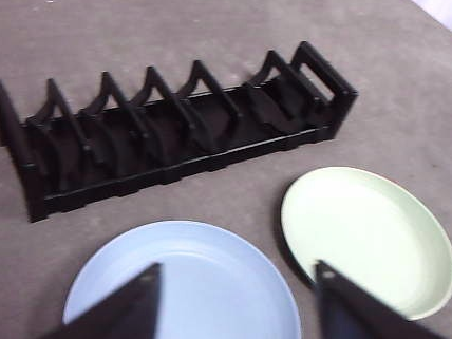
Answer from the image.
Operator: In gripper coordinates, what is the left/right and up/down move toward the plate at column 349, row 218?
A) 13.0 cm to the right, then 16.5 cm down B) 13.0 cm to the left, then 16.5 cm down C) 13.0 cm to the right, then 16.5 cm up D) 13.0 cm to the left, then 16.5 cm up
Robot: A
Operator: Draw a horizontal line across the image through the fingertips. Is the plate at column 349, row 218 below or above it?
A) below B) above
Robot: B
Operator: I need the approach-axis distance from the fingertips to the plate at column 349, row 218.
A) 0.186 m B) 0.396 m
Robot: B
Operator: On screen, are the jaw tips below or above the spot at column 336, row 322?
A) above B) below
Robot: A
